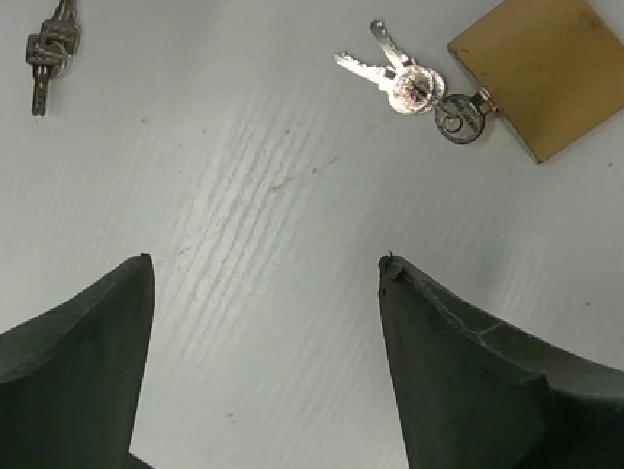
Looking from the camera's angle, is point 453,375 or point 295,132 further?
point 295,132

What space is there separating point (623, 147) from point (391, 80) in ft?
0.294

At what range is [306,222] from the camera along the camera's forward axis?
0.803 feet

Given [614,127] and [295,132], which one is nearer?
[614,127]

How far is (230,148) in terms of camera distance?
25.0cm

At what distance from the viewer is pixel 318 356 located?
0.815 feet

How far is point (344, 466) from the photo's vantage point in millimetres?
250

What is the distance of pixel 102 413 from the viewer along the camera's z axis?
0.102m

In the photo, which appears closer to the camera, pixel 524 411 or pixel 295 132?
pixel 524 411

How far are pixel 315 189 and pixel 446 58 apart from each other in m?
0.075

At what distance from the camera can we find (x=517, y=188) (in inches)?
8.84

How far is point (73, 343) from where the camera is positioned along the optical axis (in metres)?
0.087

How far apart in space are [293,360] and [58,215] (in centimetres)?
13.6

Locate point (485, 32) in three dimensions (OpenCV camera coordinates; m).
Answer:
(0.064, -0.075, 0.209)

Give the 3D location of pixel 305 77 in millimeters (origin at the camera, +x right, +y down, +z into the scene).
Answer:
(-3, -67, 239)

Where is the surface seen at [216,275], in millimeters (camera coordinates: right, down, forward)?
(-43, 18, 256)

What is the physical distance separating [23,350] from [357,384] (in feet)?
0.590

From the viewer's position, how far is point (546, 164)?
22.1 cm

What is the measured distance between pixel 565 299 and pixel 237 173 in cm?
14.2

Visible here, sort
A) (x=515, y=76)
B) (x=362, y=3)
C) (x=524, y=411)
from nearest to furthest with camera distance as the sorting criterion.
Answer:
(x=524, y=411), (x=515, y=76), (x=362, y=3)

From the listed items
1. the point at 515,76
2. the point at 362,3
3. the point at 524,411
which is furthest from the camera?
the point at 362,3

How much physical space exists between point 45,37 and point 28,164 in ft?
0.210

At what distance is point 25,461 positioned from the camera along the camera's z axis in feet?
0.230
